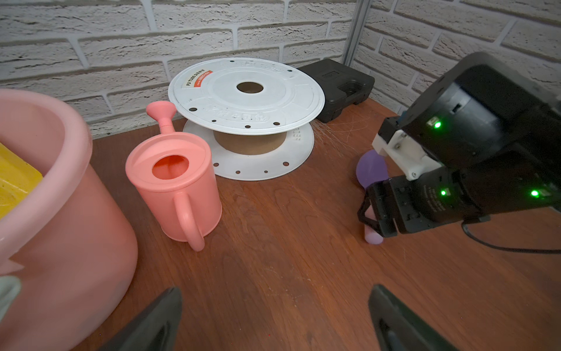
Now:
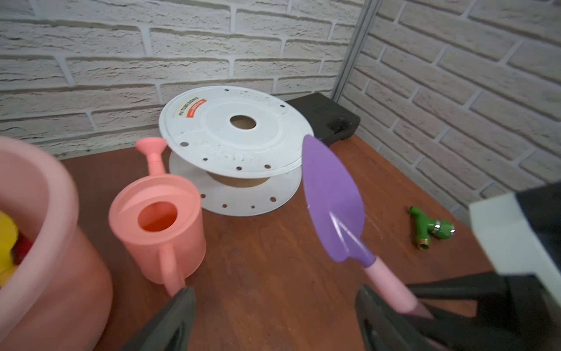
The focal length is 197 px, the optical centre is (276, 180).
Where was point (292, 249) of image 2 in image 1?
[307, 208]
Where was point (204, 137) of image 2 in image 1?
[212, 102]
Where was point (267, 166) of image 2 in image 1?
[276, 123]
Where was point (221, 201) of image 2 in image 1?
[234, 168]
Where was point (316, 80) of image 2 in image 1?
[324, 45]
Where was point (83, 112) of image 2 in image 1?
[99, 94]
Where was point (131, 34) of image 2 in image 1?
[135, 8]
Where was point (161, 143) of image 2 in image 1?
[170, 107]
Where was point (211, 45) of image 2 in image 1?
[212, 14]
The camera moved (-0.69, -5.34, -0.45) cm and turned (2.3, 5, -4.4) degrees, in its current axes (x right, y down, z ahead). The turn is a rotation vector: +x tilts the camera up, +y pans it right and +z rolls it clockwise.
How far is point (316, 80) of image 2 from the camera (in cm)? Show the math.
In image 1: (324, 45)
Lens distortion: small, but non-square pixels can throw off triangulation
Depth by eye ≈ 66.4 cm
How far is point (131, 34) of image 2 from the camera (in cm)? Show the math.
In image 1: (135, 8)
Lens distortion: small, but non-square pixels can throw off triangulation
Depth by eye ≈ 35.0 cm
